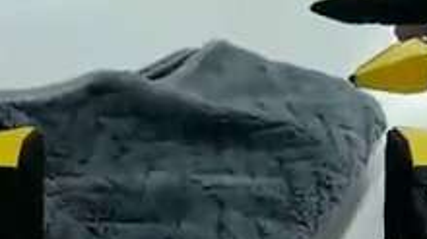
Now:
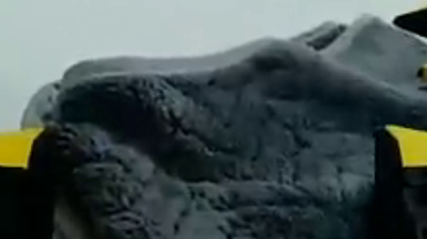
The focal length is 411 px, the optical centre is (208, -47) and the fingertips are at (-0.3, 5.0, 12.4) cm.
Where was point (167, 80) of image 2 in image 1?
[14, 105]
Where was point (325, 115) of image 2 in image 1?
[144, 127]
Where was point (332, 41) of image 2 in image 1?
[180, 65]
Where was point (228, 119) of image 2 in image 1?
[63, 133]
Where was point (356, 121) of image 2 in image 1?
[171, 131]
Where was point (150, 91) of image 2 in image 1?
out of view
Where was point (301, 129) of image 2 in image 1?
[125, 139]
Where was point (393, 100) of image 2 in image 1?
[203, 112]
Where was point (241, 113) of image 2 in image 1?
[76, 128]
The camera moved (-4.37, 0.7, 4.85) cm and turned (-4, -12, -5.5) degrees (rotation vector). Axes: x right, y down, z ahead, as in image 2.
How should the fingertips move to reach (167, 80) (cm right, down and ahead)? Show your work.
Match in image 1: (14, 105)
Lens distortion: too large to triangulate
Depth ≈ 13.4 cm
Right of the camera ≈ -1.4 cm
Down from the camera ≈ 4.3 cm
From the fingertips = (right, down, depth) - fingertips = (-1.4, 4.3, 13.4) - (-0.3, 5.0, 12.4) = (-1.1, -0.7, 1.0) cm
Between the fingers? maybe
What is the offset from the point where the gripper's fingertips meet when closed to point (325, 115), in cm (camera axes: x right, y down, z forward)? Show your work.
Match in image 1: (144, 127)
Lens distortion: too large to triangulate
Depth ≈ 14.9 cm
Right of the camera ≈ 4.6 cm
Down from the camera ≈ 6.4 cm
From the fingertips = (right, down, depth) - fingertips = (4.6, 6.4, 14.9) - (-0.3, 5.0, 12.4) = (4.9, 1.4, 2.5) cm
Between the fingers? no
